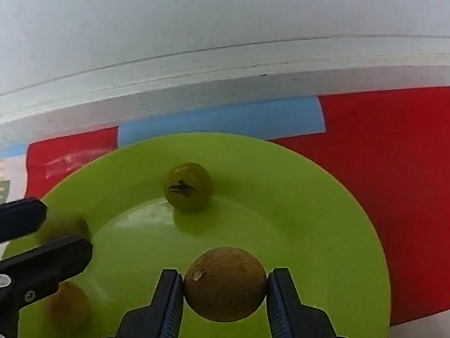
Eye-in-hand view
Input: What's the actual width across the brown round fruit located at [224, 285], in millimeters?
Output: Best guess: 27 mm.
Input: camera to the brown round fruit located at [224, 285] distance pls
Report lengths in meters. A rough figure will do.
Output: 0.11 m or so.
